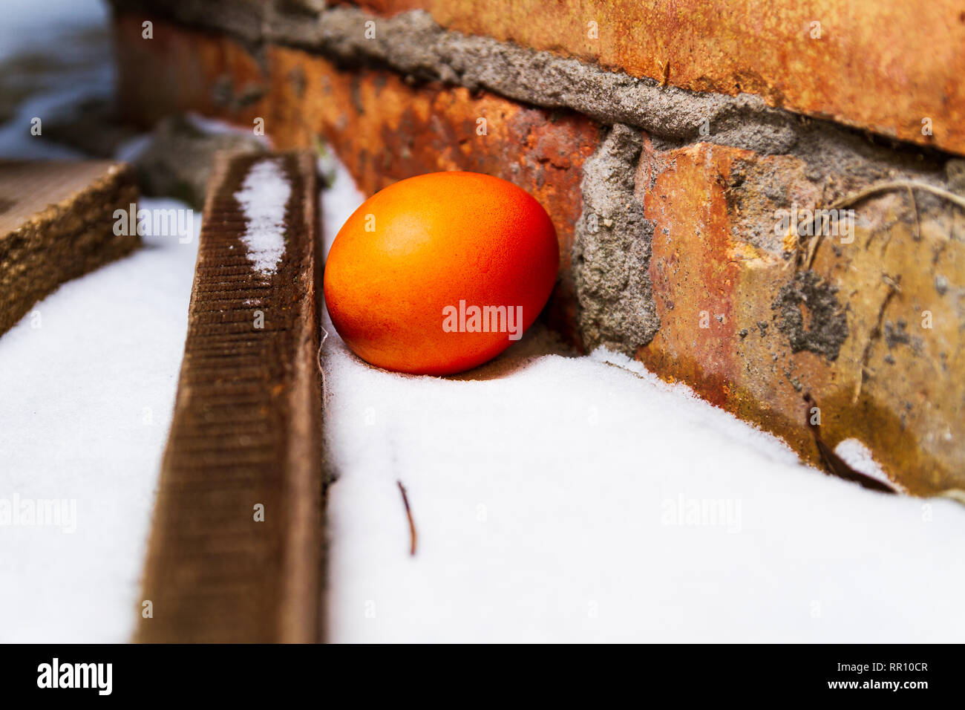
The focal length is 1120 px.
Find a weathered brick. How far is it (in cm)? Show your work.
Position in the image: (367, 122)
Opposite edges: (121, 45), (576, 185)
Span in pixels = √((576 - 121)² + (185 - 45)²) = 476 px
Actual span ≈ 15.2 cm
Depth = focal length × actual span / span in pixels = 1120 × 15.2 / 476 = 35.8 cm
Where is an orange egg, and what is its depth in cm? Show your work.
Position in the image: (440, 272)
Opposite edges: (330, 315), (552, 228)
Span in pixels = √((552 - 330)² + (315 - 228)²) = 238 px
Actual span ≈ 5.6 cm
Depth = focal length × actual span / span in pixels = 1120 × 5.6 / 238 = 26.4 cm
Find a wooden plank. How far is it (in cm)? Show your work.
Position in the image: (243, 434)
Opposite edges: (228, 639), (270, 157)
Span in pixels = √((270 - 228)² + (639 - 157)²) = 484 px
Actual span ≈ 9.6 cm
Depth = focal length × actual span / span in pixels = 1120 × 9.6 / 484 = 22.2 cm
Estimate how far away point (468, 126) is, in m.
0.315
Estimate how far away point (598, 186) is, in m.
0.278
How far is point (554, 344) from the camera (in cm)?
29.9
